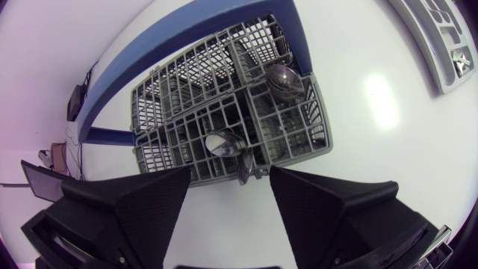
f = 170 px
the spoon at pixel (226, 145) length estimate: 1.3 inches.
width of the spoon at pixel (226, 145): 0.8 inches.
